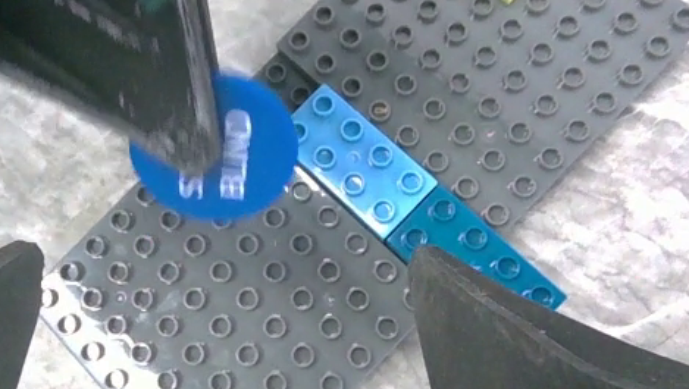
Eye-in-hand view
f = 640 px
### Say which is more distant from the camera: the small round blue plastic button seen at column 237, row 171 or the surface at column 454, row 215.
surface at column 454, row 215

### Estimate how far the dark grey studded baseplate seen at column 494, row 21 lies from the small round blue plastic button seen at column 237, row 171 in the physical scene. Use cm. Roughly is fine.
15

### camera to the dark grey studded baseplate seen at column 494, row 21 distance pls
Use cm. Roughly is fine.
29

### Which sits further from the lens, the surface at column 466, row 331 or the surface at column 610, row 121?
surface at column 610, row 121

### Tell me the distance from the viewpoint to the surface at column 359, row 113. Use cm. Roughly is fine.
28

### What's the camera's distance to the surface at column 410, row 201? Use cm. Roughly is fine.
26

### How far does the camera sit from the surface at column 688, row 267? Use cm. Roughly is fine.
29

